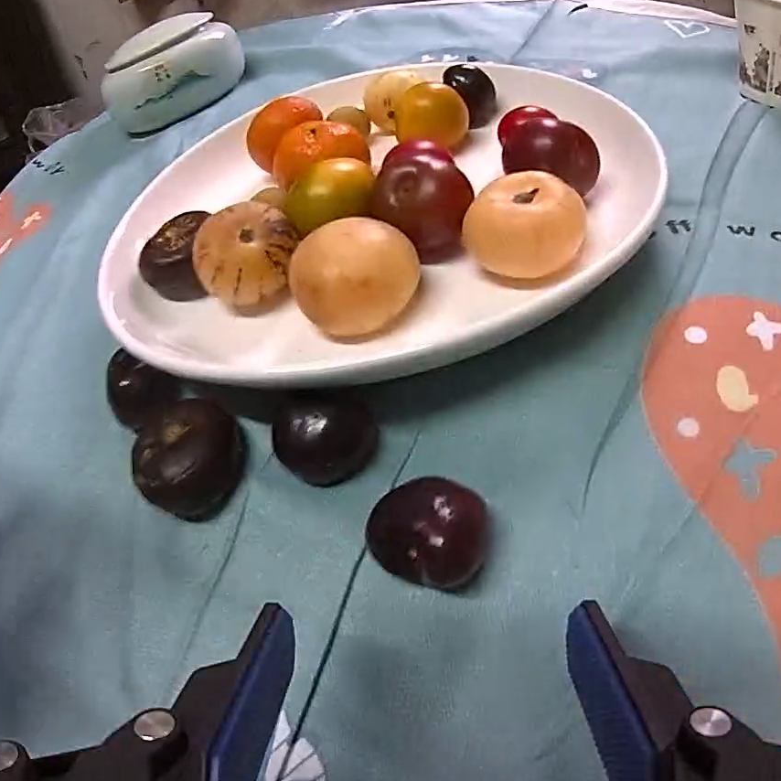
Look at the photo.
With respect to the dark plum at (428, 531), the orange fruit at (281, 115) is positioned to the left in the frame.
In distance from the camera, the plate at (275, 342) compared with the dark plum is farther.
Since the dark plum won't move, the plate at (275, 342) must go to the right in the image to meet it.
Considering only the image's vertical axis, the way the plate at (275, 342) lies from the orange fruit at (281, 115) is down.
